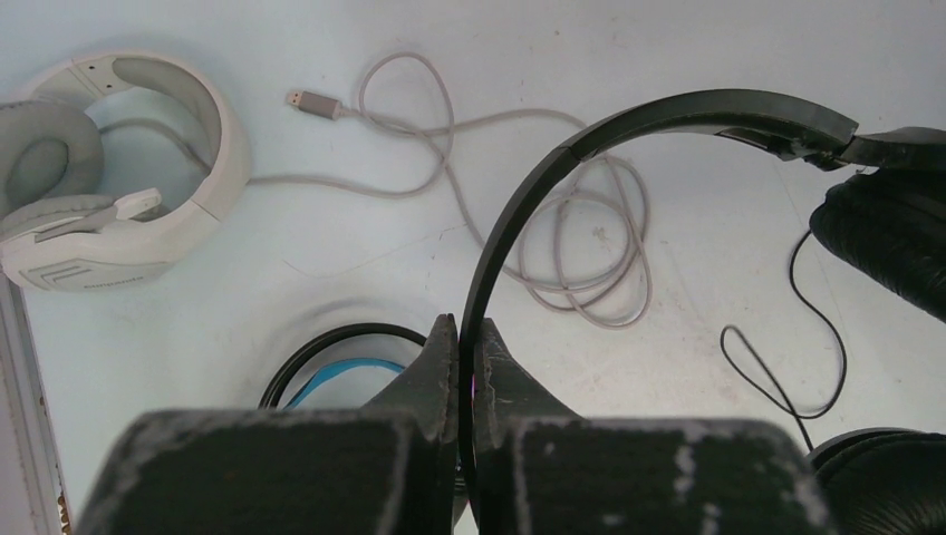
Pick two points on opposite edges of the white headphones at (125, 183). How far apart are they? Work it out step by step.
True size: about 19.4 cm
Edges: (125, 51), (125, 283)
Apparent size = 283 - 51 = 232 px
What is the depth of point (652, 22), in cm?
43.5
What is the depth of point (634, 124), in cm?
11.1
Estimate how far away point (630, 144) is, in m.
0.42
